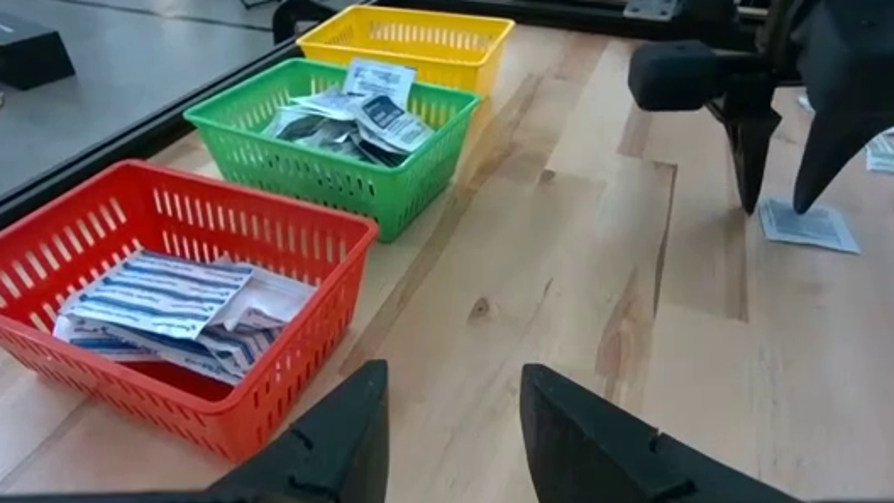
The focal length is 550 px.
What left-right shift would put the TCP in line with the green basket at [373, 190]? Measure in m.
0.031 to the left
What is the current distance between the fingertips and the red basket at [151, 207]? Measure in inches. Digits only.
9.6
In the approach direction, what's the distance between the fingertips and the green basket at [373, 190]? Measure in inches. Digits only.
8.2
